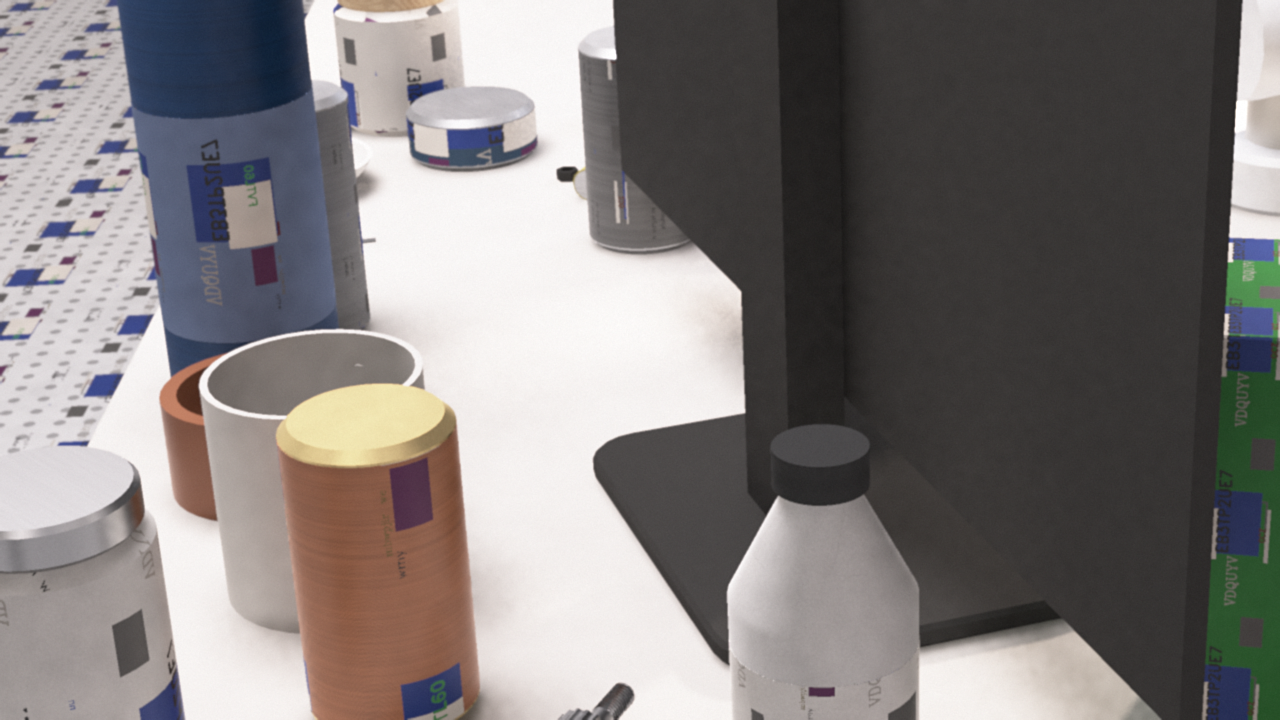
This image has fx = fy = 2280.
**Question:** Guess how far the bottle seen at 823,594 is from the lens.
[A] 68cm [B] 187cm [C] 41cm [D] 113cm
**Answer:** [A]

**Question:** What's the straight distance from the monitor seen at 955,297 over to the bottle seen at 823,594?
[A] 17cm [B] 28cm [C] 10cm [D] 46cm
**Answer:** [A]

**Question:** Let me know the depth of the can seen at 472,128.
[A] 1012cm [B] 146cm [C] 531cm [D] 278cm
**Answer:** [B]

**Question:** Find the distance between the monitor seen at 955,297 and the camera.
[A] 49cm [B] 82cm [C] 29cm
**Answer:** [B]

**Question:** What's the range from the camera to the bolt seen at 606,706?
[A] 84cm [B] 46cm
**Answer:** [A]

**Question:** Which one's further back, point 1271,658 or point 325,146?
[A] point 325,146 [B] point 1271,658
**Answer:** [A]

